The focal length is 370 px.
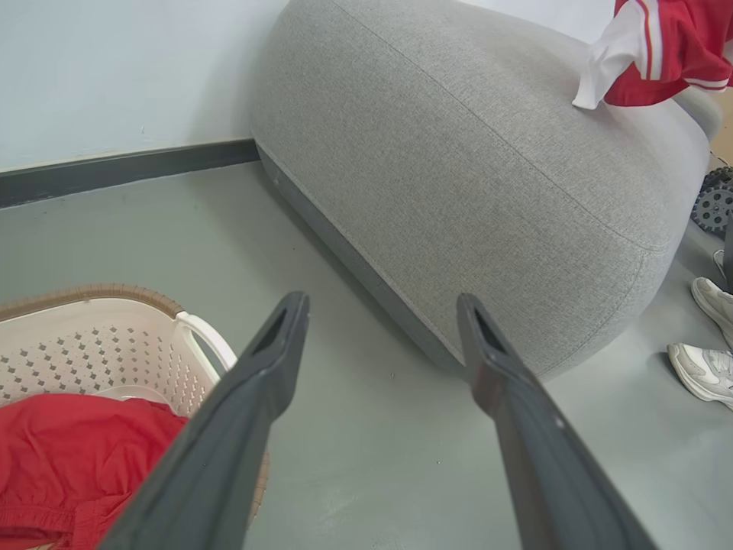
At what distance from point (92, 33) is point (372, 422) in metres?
0.555

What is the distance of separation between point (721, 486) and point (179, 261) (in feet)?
3.327

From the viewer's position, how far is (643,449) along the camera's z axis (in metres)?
0.613

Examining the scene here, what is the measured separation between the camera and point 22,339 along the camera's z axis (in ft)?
0.899

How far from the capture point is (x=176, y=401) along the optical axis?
373 millimetres

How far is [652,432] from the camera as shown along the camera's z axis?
25.43 inches

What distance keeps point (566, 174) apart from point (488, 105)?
4.08 inches

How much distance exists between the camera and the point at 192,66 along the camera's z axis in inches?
19.82

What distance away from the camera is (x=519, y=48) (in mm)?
461

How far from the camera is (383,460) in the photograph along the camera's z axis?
0.450 meters

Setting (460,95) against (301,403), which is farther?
(301,403)

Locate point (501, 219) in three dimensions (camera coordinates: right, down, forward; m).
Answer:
(0.132, -0.054, 0.357)

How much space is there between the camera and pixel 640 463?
59.2 centimetres

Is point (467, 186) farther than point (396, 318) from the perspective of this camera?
No

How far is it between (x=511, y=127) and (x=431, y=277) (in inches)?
6.87

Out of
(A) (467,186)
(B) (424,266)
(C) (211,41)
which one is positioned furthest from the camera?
(C) (211,41)

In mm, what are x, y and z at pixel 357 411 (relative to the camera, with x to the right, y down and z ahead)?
(-11, 180, 476)

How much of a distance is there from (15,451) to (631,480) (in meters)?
0.797

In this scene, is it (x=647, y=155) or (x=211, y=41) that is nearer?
(x=647, y=155)

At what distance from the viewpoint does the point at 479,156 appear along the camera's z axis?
361 millimetres

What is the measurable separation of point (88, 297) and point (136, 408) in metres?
0.122

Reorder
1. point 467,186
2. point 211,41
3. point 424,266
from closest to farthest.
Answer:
point 467,186, point 424,266, point 211,41

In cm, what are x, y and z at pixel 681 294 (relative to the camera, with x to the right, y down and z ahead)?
(96.2, 5.8, 106.4)
